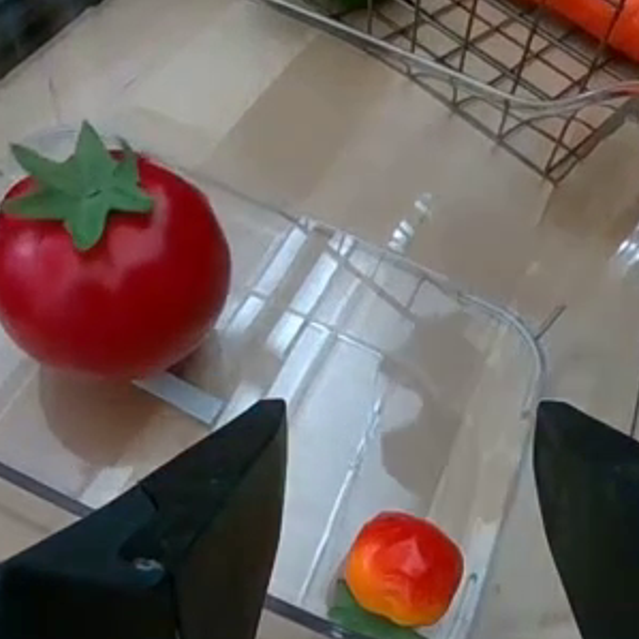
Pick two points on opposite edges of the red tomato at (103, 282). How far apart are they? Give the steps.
True size ≈ 6.6 cm
Edges: (4, 322), (224, 234)
Apparent size = √((224 - 4)² + (322 - 234)²) = 237 px
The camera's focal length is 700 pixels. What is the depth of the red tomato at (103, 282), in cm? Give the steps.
Distance from the camera = focal length · true size / apparent size = 700 · 6.6 / 237 = 19.5 cm
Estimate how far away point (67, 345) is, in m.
0.184
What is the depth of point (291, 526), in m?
0.216
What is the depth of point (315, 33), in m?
0.358
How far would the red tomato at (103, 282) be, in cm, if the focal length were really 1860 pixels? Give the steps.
Distance from the camera = focal length · true size / apparent size = 1860 · 6.6 / 237 = 51.8 cm
